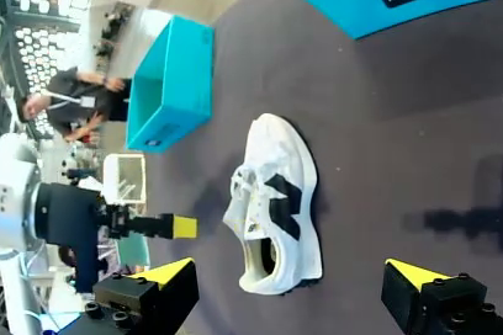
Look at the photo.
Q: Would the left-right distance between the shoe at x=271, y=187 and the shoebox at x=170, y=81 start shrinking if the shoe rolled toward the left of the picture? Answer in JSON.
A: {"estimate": "yes"}
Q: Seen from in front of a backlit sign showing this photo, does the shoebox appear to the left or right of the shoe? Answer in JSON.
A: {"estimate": "left"}
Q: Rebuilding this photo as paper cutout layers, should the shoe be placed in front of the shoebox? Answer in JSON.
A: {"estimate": "yes"}
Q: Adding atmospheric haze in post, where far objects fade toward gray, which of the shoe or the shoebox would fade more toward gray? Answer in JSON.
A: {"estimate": "the shoebox"}
